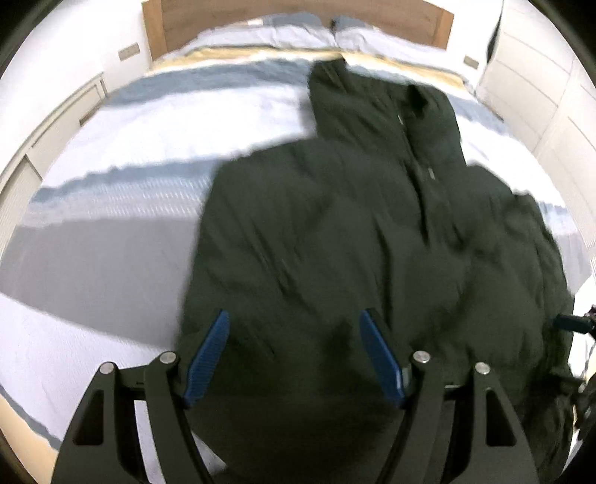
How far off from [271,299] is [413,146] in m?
0.277

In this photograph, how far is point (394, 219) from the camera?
0.206 metres

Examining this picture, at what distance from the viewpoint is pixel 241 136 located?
1.053ft

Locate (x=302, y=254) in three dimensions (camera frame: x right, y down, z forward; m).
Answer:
(0.005, 0.003, 0.178)

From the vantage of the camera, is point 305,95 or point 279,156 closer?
point 279,156

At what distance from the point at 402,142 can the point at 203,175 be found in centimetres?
27.1

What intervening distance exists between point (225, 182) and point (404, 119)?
0.270 metres

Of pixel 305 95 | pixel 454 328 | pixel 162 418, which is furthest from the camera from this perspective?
pixel 305 95

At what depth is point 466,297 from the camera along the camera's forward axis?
5.84 inches

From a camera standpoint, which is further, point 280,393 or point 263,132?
point 263,132

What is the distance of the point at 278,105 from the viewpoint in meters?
0.378

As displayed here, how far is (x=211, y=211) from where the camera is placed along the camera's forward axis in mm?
194

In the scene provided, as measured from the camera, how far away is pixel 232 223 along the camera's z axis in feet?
0.618

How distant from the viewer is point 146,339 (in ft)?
0.542

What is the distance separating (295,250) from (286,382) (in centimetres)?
10.0

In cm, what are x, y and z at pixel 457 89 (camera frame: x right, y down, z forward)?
(78.1, -77.9, 67.6)

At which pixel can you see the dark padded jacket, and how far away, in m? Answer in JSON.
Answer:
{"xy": [335, 231], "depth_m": 0.187}

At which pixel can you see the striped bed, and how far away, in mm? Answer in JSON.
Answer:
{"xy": [111, 179], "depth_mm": 268}

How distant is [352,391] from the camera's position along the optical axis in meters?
0.115
